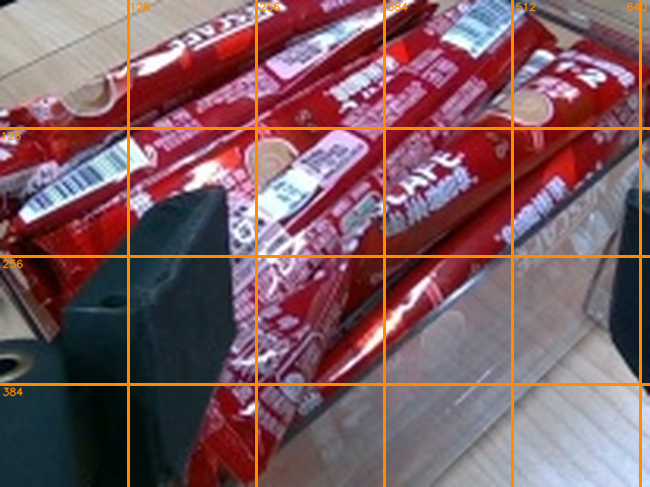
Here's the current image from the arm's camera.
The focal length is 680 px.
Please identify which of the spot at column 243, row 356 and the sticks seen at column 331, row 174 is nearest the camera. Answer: That would be the spot at column 243, row 356.
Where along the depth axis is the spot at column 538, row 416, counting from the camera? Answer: It's roughly 220 millimetres from the lens.
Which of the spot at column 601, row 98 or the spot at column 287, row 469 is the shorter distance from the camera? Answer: It's the spot at column 287, row 469.
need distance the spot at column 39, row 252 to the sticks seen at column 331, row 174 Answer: Approximately 85 millimetres.
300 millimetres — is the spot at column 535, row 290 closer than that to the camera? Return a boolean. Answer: True
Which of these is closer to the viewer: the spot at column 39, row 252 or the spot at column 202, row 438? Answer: The closer one is the spot at column 202, row 438.
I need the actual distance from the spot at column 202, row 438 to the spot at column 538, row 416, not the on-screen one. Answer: Straight line: 140 millimetres.
